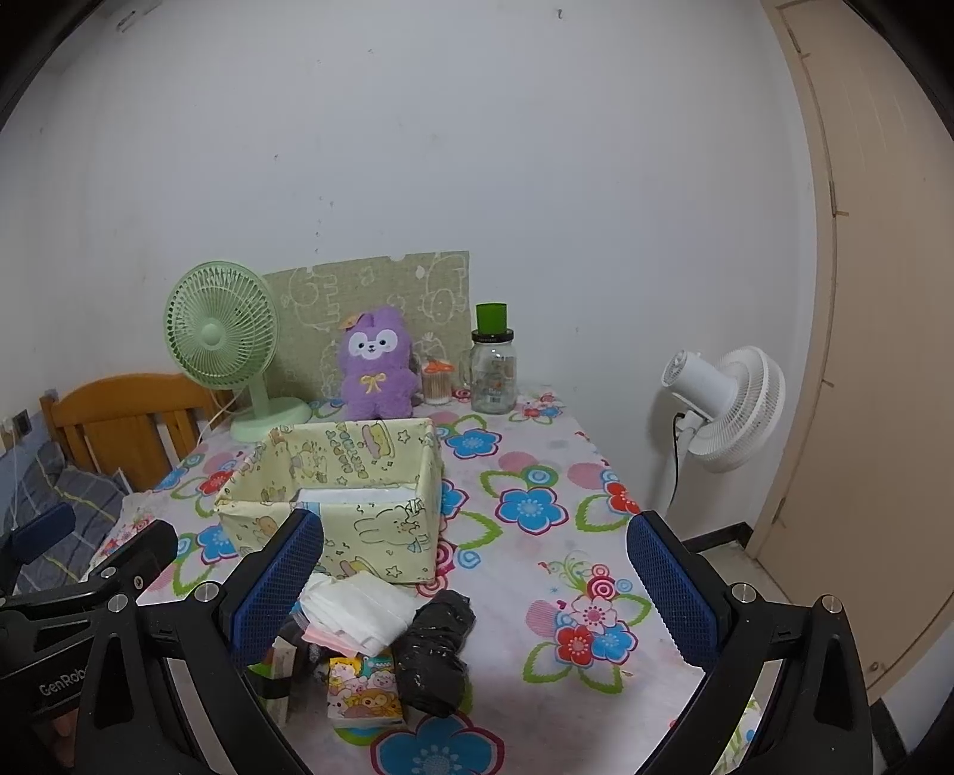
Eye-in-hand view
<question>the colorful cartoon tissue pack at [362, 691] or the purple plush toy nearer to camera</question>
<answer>the colorful cartoon tissue pack</answer>
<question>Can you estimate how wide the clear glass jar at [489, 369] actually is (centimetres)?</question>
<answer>9 cm</answer>
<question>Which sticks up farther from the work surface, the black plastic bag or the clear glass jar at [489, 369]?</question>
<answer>the clear glass jar</answer>
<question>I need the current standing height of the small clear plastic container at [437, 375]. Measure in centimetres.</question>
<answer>8 cm</answer>
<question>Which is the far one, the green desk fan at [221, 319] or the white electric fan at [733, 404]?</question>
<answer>the white electric fan</answer>
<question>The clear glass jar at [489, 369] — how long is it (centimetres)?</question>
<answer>14 cm</answer>
